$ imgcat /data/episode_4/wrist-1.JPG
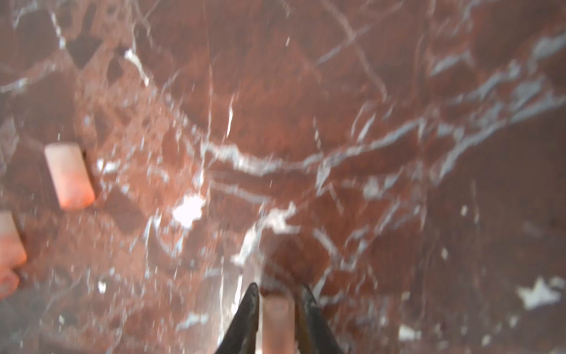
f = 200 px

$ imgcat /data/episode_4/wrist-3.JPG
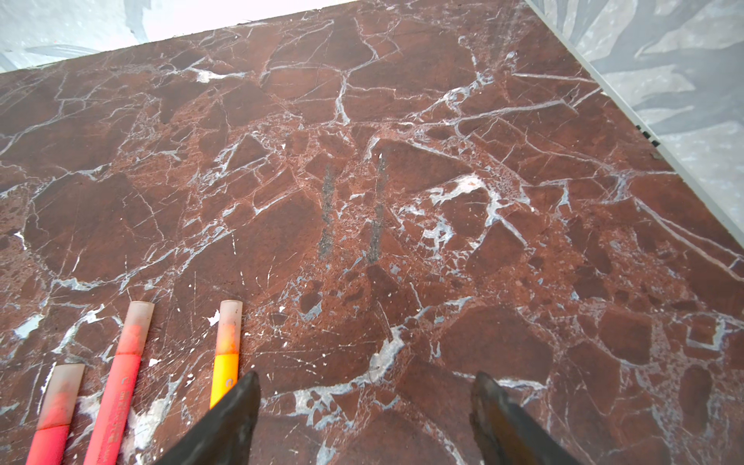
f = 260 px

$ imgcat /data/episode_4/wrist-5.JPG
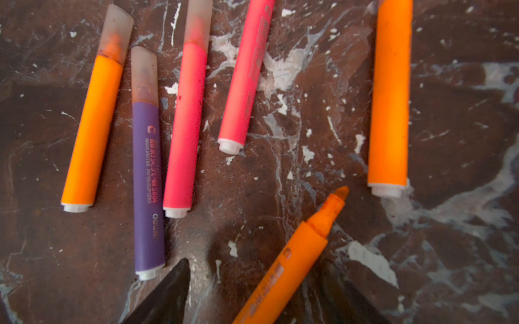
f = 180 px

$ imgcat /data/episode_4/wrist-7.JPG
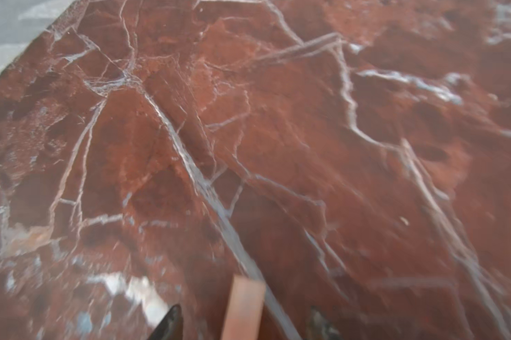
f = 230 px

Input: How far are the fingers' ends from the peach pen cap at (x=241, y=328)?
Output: About 1.6 cm.
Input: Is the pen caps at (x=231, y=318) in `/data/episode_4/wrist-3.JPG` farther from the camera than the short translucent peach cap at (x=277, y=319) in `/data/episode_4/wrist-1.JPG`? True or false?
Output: True.
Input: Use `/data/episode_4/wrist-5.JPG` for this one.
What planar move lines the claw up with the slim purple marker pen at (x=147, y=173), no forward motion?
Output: Left by 6.1 cm, then up by 3.3 cm.
